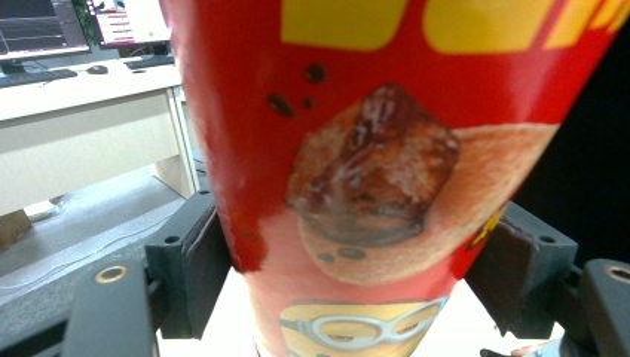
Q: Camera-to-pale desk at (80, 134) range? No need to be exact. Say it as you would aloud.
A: one hundred thirty-four centimetres
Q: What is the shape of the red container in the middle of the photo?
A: It looks like a rounded tube, roughly a cylinder.
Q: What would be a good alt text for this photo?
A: A gripper holds a red snack container with a cartoon face on it, in a room with a desk and computer monitors.
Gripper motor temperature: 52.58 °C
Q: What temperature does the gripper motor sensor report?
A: 52.58 °C
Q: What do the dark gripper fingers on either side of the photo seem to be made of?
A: They seem to be made of hard black plastic or metal.
